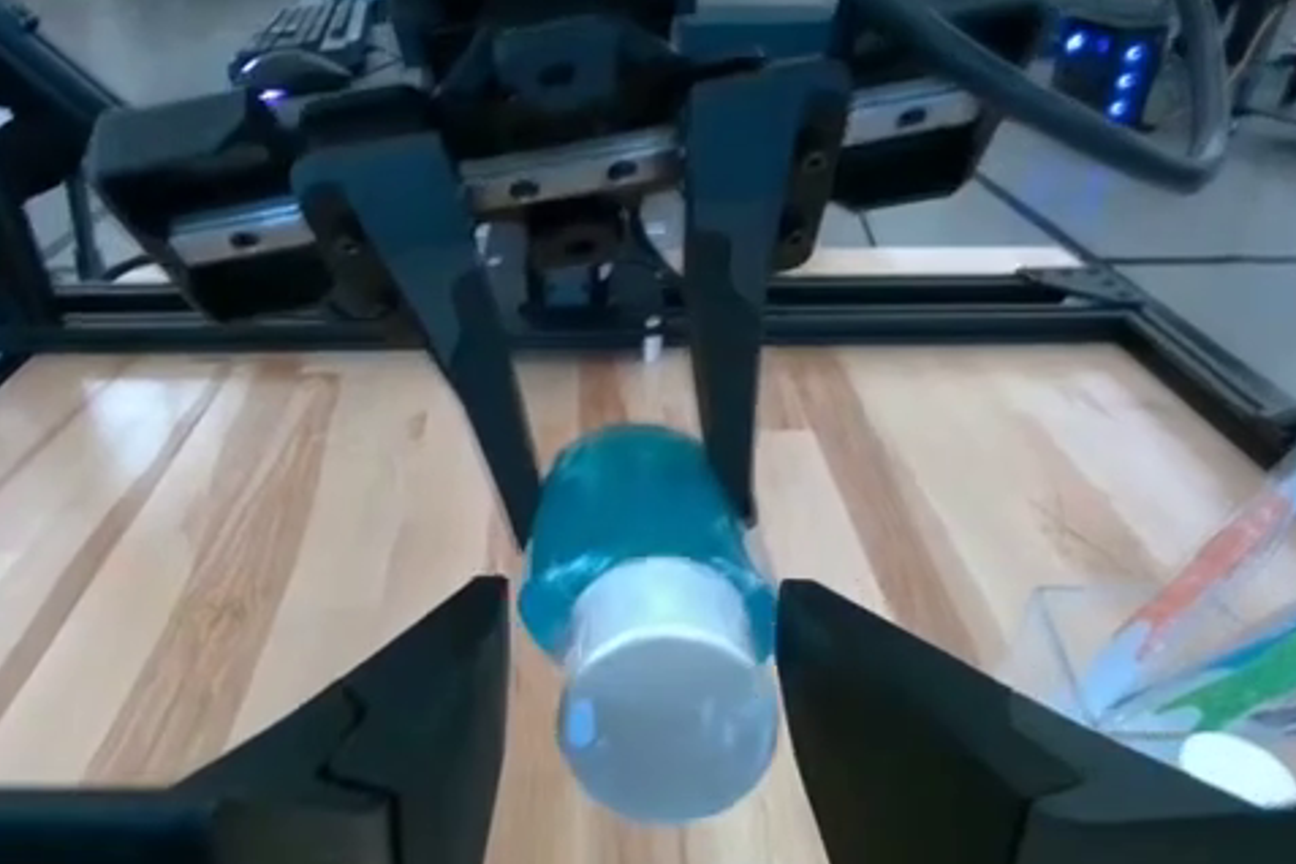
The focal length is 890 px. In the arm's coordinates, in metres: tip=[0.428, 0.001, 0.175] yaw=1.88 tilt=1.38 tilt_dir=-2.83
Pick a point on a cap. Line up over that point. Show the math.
Cap: pixel (661, 691)
Going straight down, the gripper lands at: (645, 611)
Error right in the image ≈ 0.000 m
Error up in the image ≈ -0.022 m
Image right, in the arm's axes = (cos(yaw), sin(yaw)) = (cos(1.88), sin(1.88)) = (-0.304, 0.953)
Image up, in the arm's axes = (-sin(yaw), cos(yaw)) = (-0.953, -0.304)
Move = error right × image right + error up × image up = 0.000 × (-0.304, 0.953) + (-0.022) × (-0.953, -0.304) = (0.021, 0.007) m
New position = tip + move = (0.428, 0.001) + (0.021, 0.007) = (0.449, 0.008) m
Distance to move = √(0.021² + 0.007²) = 0.022 m
Already lined up (within 0.02 m)? 0.022 ≥ 0.02, so no
